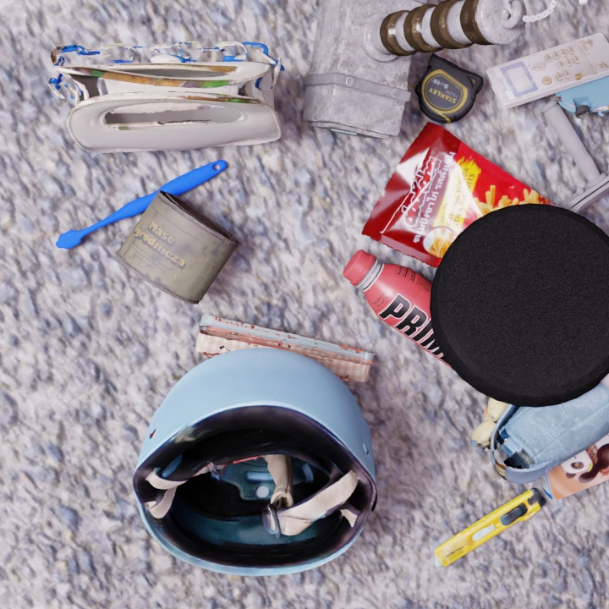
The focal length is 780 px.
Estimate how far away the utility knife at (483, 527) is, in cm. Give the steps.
Opposite edges: (434, 560), (543, 494)
True span across the line of sight ≈ 15.0 cm
Apparent span = √((543 - 434)² + (560 - 494)²) = 127 px
Distance from the camera = focal length × true span / apparent span = 780 × 15.0 / 127 = 92.1 cm
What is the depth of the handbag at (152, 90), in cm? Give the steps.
Opposite edges: (49, 87), (276, 82)
True span across the line of sight ≈ 19.7 cm
Apparent span = √((276 - 49)² + (87 - 82)²) = 227 px
Distance from the camera = focal length × true span / apparent span = 780 × 19.7 / 227 = 67.7 cm
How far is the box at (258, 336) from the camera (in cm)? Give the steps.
Opposite edges: (198, 333), (369, 372)
True span across the line of sight ≈ 18.3 cm
Apparent span = √((369 - 198)² + (372 - 333)²) = 175 px
Distance from the camera = focal length × true span / apparent span = 780 × 18.3 / 175 = 81.6 cm
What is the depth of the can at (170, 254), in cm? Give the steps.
Opposite edges: (137, 222), (217, 276)
True span across the line of sight ≈ 9.3 cm
Apparent span = √((217 - 137)² + (276 - 222)²) = 97 px
Distance from the camera = focal length × true span / apparent span = 780 × 9.3 / 97 = 74.8 cm
